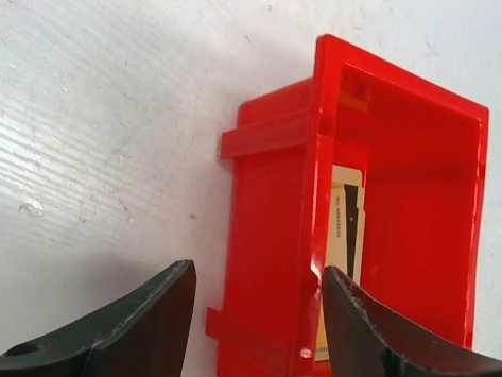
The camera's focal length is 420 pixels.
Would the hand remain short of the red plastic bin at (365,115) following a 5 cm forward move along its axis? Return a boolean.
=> true
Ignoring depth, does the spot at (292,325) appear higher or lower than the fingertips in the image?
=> lower
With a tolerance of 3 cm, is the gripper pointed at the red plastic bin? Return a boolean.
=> false
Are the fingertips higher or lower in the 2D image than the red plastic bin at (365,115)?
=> lower
